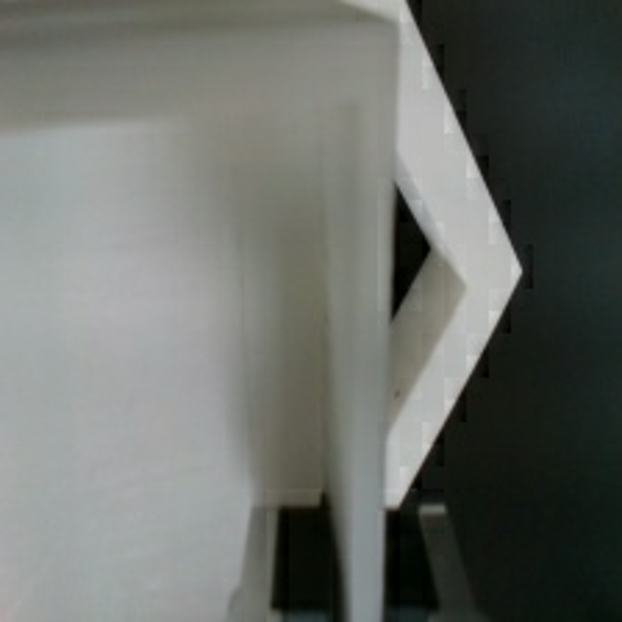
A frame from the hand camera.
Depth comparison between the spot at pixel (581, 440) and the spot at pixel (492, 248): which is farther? spot at pixel (581, 440)
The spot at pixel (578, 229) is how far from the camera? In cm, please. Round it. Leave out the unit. 23
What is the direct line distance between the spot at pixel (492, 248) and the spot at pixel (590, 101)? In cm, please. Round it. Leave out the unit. 8
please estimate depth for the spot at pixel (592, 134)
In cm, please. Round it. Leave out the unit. 22
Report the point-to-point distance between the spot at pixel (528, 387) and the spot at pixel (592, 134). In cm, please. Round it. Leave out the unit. 8
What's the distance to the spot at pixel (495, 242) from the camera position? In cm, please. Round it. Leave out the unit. 19
